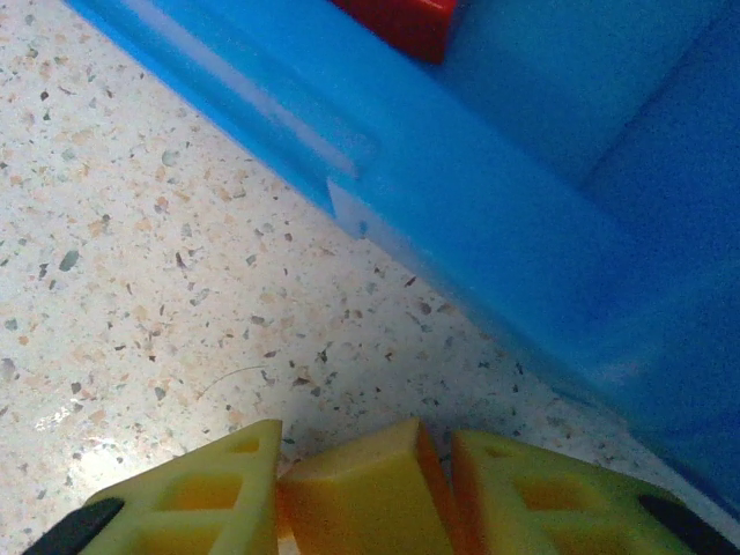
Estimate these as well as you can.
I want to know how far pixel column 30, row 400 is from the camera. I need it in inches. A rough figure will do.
4 inches from the camera.
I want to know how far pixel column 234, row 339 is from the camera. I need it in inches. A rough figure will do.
4 inches from the camera.
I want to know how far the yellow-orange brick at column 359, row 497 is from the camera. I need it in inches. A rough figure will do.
3 inches from the camera.
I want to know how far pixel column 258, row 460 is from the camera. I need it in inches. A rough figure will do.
3 inches from the camera.
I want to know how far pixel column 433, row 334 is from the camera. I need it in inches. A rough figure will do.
4 inches from the camera.
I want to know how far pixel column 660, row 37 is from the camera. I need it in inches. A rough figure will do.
4 inches from the camera.
